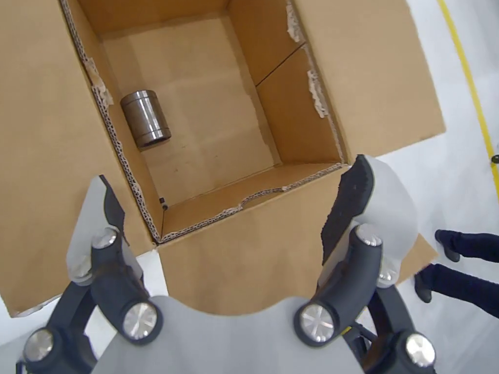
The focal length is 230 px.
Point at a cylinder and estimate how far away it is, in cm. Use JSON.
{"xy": [145, 117], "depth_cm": 31.6}
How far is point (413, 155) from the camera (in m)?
1.347
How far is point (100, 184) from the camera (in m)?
0.106
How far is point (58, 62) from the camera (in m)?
0.191
